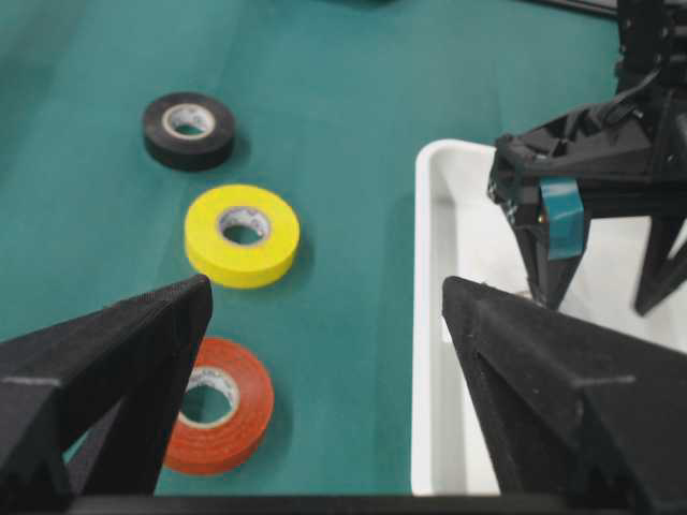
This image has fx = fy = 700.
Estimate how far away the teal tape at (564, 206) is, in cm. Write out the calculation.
Real span ≈ 3.8 cm
Edges: (559, 177), (569, 257)
Apparent span = sqrt((569 - 559)^2 + (257 - 177)^2) = 81 px
Depth = focal length * real span / apparent span = 700 * 3.8 / 81 = 32.8 cm
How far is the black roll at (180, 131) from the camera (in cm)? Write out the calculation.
Real span ≈ 6.3 cm
Edges: (144, 131), (233, 131)
Apparent span = 233 - 144 = 89 px
Depth = focal length * real span / apparent span = 700 * 6.3 / 89 = 49.6 cm
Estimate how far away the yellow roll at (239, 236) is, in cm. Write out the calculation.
Real span ≈ 7.3 cm
Edges: (185, 236), (298, 236)
Apparent span = 298 - 185 = 113 px
Depth = focal length * real span / apparent span = 700 * 7.3 / 113 = 45.2 cm
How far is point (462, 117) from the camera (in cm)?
60.0
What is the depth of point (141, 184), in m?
0.48
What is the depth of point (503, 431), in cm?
12.2
